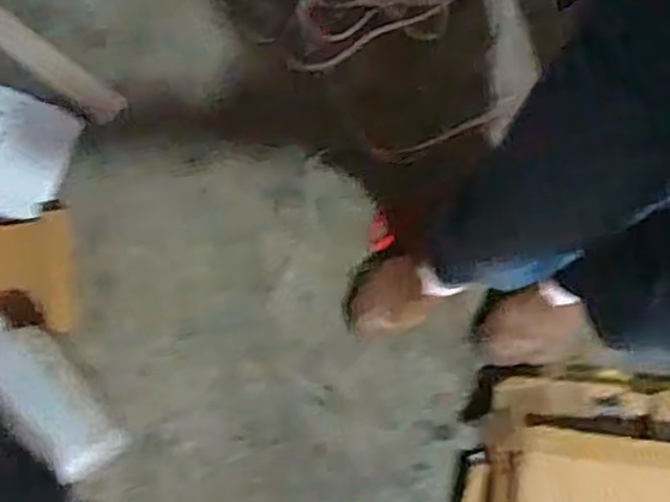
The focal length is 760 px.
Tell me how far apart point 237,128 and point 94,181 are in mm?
268

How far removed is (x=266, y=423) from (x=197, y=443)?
10.1 cm

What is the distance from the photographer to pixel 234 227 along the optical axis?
1166 millimetres

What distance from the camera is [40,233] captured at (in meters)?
1.097

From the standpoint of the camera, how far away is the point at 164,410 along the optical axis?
1079mm

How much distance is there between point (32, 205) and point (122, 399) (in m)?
0.326

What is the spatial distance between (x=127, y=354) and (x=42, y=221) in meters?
0.238

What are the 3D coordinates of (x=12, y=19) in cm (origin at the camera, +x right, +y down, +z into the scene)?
(-52.8, -37.8, 118.3)

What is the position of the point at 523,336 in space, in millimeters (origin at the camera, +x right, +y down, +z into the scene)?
(266, 119, 1107)

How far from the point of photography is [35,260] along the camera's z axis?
1089 mm

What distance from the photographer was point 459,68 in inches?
53.21

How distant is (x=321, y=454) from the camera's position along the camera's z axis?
3.595ft

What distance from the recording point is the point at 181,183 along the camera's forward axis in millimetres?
1189

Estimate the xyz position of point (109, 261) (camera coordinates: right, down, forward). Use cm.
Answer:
(-33.7, 1.6, 111.5)

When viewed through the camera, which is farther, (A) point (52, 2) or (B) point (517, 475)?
(A) point (52, 2)

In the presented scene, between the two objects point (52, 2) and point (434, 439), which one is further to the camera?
point (52, 2)

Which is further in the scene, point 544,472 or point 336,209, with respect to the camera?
point 336,209

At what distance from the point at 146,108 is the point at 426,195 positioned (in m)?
0.482

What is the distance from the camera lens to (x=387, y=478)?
109.3cm

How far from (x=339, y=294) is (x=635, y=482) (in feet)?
1.518

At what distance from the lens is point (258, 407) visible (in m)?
1.101
